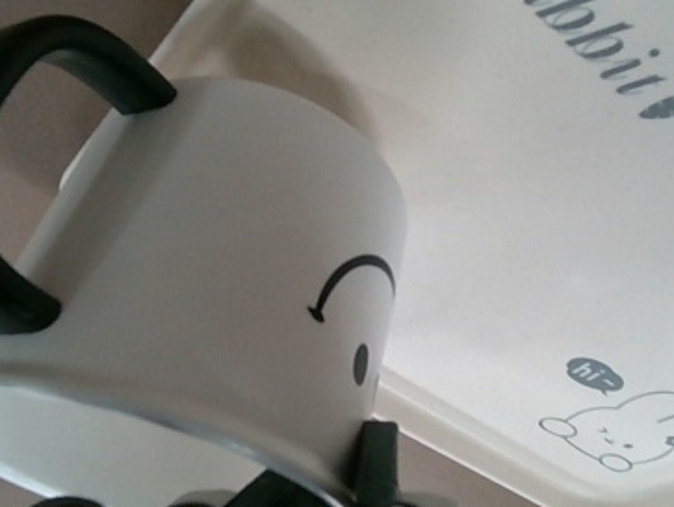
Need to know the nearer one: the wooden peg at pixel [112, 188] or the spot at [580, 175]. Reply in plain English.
I can't find the wooden peg in this picture.
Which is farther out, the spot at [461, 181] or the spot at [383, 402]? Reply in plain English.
The spot at [383, 402] lies farther out.
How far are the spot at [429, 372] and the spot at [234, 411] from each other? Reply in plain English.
Straight line: 185 millimeters.
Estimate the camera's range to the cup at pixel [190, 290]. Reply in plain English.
Approximately 131 millimeters.
